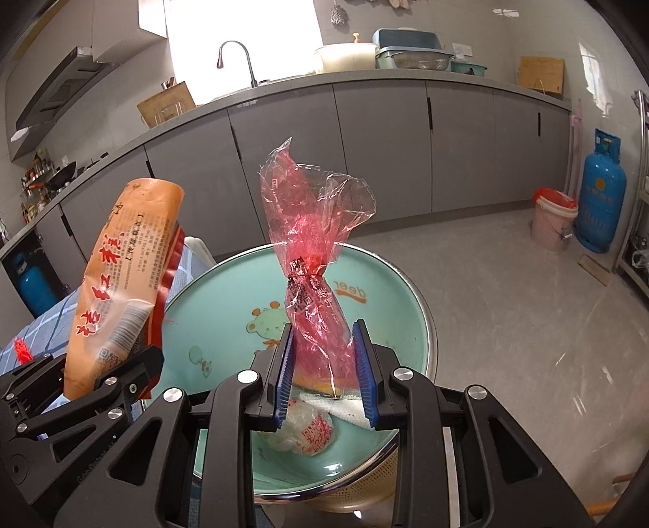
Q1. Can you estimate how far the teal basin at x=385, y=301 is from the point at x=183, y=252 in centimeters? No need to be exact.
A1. 35 cm

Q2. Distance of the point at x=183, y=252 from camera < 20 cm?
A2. no

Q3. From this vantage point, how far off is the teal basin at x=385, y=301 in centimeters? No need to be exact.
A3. 20 cm

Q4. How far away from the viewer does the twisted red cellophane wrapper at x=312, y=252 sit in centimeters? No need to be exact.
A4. 13 cm

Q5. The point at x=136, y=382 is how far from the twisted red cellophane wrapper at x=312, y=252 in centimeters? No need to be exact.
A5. 12 cm

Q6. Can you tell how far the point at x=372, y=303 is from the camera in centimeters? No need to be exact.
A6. 23 cm

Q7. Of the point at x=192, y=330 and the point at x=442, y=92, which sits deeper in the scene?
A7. the point at x=442, y=92

